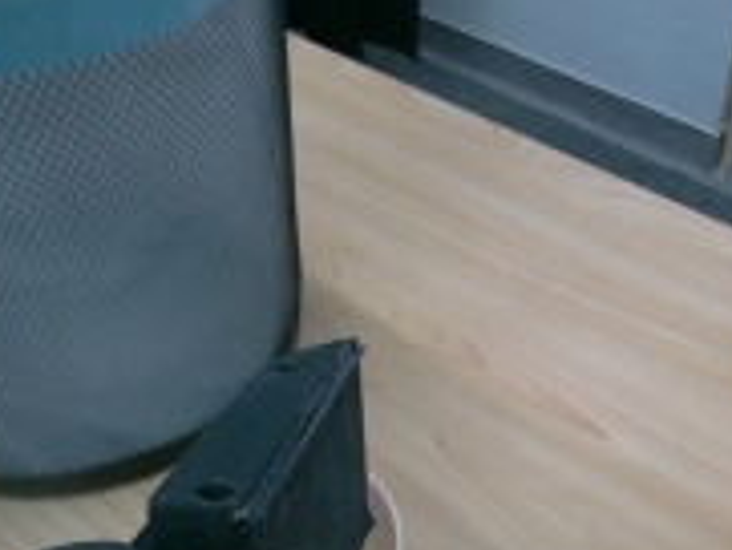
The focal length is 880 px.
depth reading for the point at (268, 248) = 38cm
the point at (422, 353) depth (from camera) = 43cm
the point at (604, 361) range from camera = 42cm
